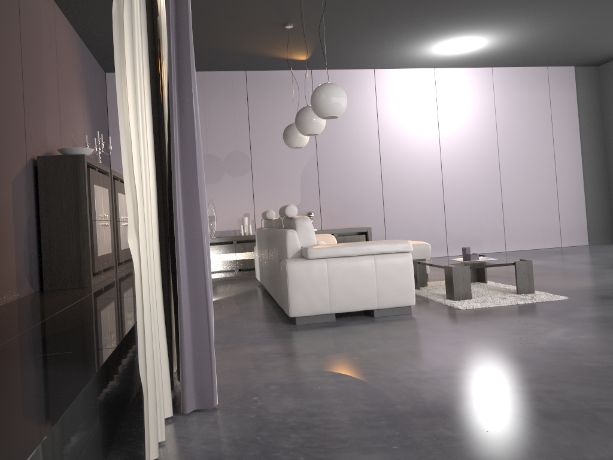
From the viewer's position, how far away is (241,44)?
6724 millimetres

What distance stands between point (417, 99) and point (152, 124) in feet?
22.1

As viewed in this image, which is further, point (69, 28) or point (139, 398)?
point (69, 28)

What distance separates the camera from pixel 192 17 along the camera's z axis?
5.77 m

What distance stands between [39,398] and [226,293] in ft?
13.8

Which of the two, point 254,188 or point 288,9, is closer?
point 288,9

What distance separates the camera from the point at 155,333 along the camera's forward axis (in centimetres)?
181

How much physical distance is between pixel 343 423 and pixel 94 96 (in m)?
6.01

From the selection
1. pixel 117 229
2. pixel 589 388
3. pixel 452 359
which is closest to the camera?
pixel 589 388

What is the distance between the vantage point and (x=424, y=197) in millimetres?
8342

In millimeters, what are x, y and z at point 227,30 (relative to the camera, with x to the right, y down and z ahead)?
(-932, -2032, 6232)

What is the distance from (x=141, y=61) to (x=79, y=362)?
1.05 m

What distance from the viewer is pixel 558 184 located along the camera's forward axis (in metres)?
8.76

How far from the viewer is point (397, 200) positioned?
826cm

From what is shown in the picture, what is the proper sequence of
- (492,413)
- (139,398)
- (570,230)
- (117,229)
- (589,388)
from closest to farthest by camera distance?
1. (492,413)
2. (589,388)
3. (139,398)
4. (117,229)
5. (570,230)

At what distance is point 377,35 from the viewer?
6.74m

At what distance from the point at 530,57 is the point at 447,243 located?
3.14m

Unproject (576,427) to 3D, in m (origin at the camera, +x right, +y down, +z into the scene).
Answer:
(0.88, 0.73, 1.73)

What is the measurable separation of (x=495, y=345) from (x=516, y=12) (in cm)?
479

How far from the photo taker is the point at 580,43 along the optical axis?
25.0 ft

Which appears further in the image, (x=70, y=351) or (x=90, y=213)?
(x=90, y=213)

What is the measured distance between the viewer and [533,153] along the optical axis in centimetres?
870

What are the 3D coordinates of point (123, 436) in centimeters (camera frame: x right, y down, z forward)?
(-66, 83, 190)
